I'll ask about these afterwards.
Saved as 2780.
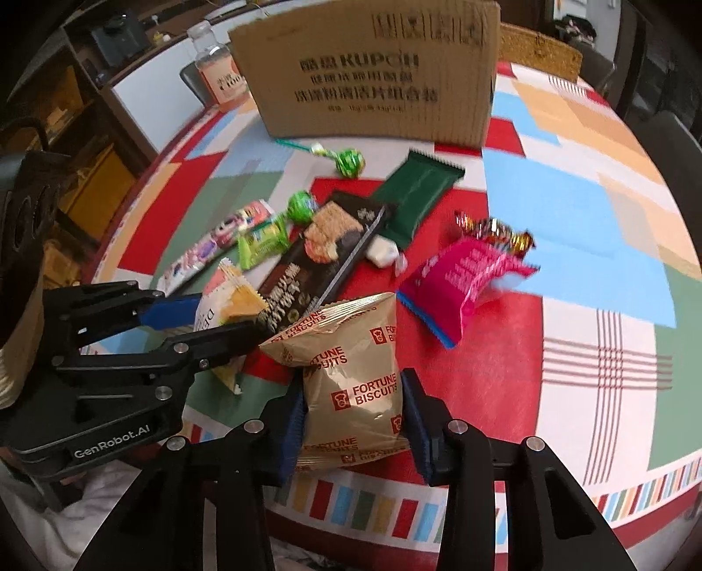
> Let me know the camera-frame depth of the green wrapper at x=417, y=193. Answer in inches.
7.3 inches
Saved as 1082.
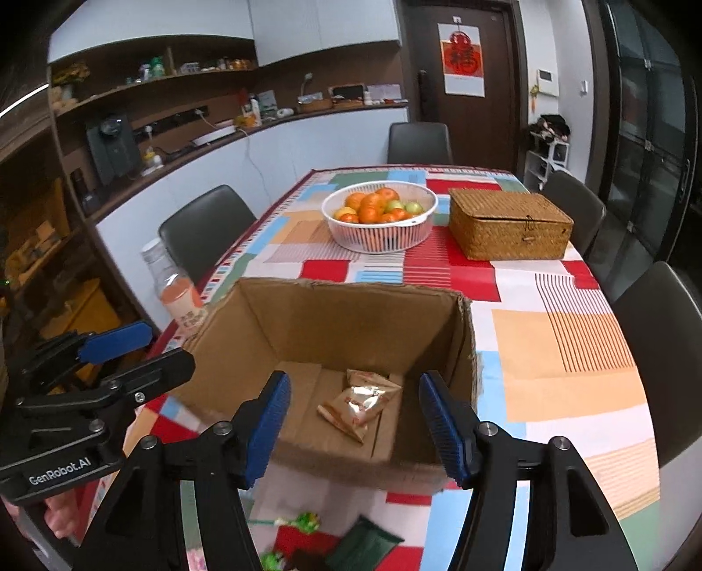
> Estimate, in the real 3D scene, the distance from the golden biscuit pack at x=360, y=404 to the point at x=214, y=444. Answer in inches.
8.9 inches
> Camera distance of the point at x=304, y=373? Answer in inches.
13.4 inches
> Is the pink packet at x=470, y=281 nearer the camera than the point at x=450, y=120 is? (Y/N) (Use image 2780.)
Y
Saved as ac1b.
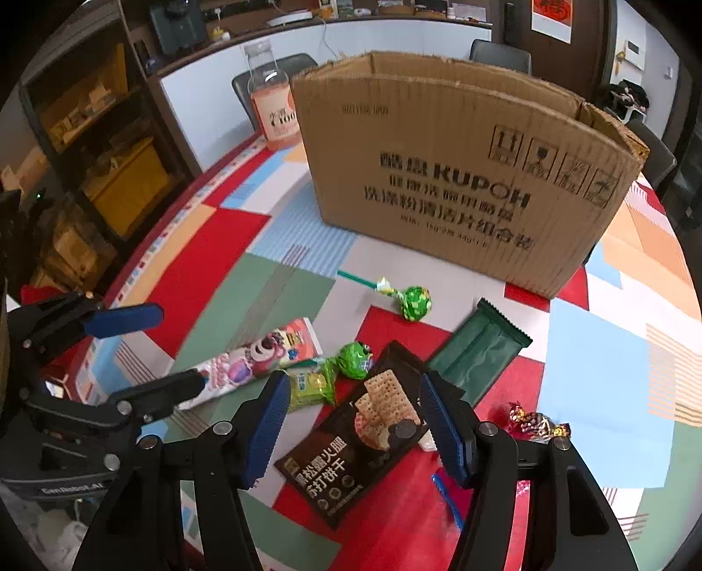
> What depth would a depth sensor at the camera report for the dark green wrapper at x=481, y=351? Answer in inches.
6.9 inches
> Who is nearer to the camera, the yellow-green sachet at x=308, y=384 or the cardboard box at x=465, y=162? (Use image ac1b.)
The cardboard box
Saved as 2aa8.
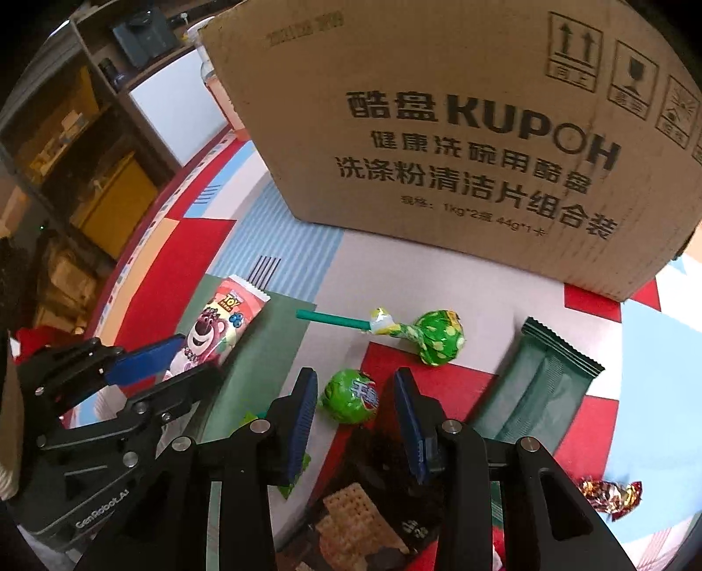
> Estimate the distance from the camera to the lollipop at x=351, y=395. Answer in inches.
4.2 inches
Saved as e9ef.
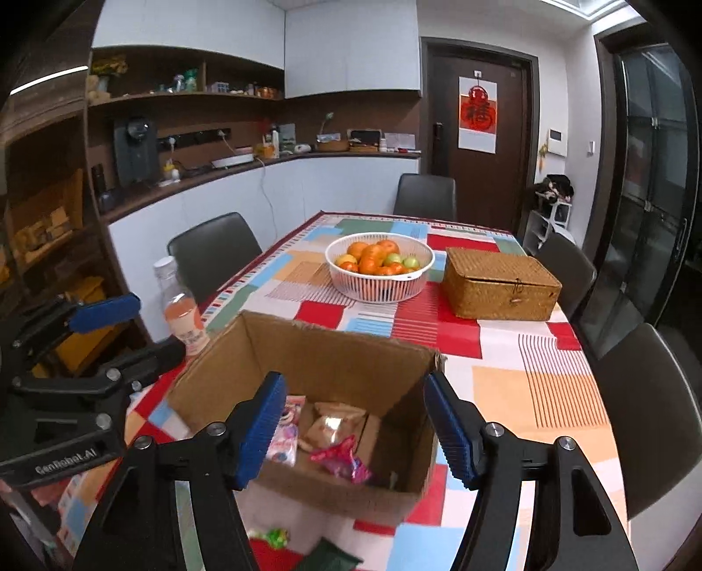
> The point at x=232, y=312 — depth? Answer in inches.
21.6 inches
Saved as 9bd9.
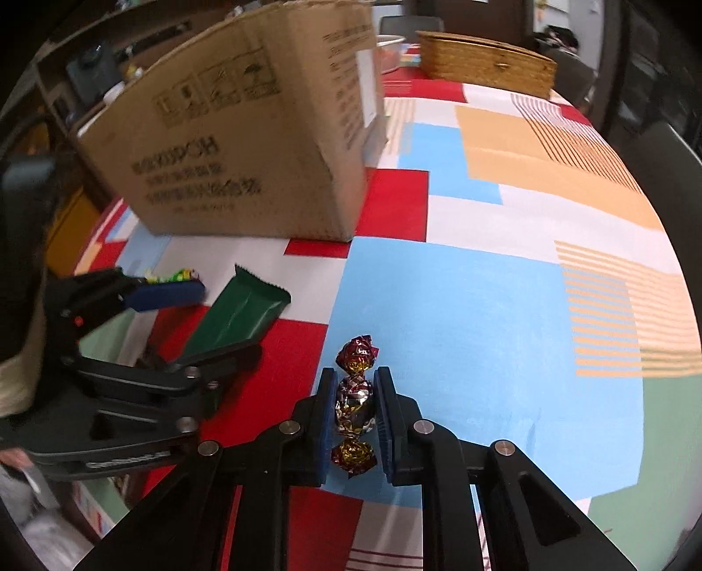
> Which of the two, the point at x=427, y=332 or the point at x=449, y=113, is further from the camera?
The point at x=449, y=113
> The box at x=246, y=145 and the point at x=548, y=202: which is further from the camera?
The point at x=548, y=202
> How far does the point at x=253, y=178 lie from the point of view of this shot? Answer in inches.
5.4 inches
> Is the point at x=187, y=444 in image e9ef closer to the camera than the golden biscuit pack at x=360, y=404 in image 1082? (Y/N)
Y
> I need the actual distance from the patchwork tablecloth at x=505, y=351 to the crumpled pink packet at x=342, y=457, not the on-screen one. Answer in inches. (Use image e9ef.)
13.7 inches
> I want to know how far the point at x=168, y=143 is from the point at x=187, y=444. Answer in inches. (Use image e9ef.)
67.3 inches
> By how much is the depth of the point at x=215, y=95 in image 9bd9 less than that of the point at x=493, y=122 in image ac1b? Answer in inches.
0.8 inches
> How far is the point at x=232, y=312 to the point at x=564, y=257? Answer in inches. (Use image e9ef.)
36.7 inches
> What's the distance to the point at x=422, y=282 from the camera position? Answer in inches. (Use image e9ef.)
22.8 inches
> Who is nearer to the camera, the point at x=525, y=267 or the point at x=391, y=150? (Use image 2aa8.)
The point at x=391, y=150
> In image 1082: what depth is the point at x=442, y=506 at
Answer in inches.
8.2 inches
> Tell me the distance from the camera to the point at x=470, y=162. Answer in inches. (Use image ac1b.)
5.4 inches
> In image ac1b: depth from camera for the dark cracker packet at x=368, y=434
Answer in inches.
5.9 inches
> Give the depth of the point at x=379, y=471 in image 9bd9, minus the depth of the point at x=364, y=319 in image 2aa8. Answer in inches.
-1.3 inches
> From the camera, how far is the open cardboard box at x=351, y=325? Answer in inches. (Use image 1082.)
10.7 inches
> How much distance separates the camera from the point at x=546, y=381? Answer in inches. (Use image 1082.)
11.2 inches
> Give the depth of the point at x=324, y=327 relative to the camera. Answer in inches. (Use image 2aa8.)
5.9 inches
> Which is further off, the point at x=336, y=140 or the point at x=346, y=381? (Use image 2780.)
The point at x=336, y=140
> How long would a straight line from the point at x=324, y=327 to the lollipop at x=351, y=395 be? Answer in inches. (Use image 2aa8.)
2.0 inches
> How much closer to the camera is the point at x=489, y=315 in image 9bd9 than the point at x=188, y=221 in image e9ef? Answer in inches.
33.5 inches
